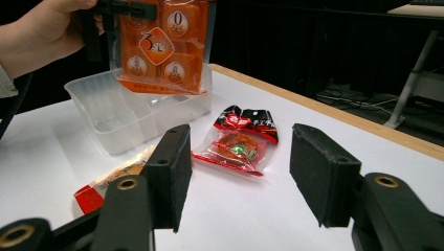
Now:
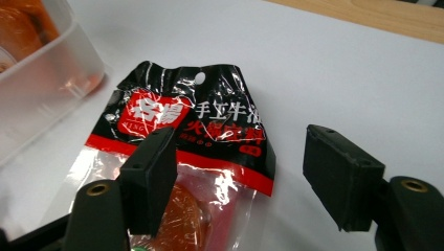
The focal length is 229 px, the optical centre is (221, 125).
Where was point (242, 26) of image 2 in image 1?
[268, 103]
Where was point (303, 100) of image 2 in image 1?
[289, 128]
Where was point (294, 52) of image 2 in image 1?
[288, 115]
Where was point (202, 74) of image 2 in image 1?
[256, 112]
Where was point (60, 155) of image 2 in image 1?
[193, 131]
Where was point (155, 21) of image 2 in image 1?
[228, 94]
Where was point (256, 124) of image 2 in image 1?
[273, 127]
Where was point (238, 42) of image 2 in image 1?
[266, 108]
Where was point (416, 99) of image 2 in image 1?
[326, 133]
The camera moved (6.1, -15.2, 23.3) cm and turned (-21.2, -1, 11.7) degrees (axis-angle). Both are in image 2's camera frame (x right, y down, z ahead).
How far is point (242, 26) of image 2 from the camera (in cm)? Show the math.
Match in image 1: (268, 103)
Lens distortion: small
Corrected for the turn = (268, 103) rotated by (21.2, 1, -11.7) degrees = (263, -1)
Parallax in y = -1 - 26 = -27 px
Pixels from centre = -1 - 125 = -126 px
Depth = (focal length * move down - pixels from centre * move ahead) / parallax = (229 * (-15.2) - (-126) * 23.3) / (-27) = (-3480.8 - (-2935.8)) / (-27) = -545 / (-27) = 20.2 cm
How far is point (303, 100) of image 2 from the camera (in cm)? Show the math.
Match in image 1: (289, 128)
Lens distortion: small
Corrected for the turn = (289, 128) rotated by (21.2, 1, -11.7) degrees = (289, 24)
Parallax in y = 24 - 100 = -76 px
Pixels from centre = 24 - 125 = -101 px
Depth = (focal length * move down - pixels from centre * move ahead) / parallax = (229 * (-15.2) - (-101) * 23.3) / (-76) = (-3480.8 - (-2353.3)) / (-76) = -1127.5 / (-76) = 14.8 cm
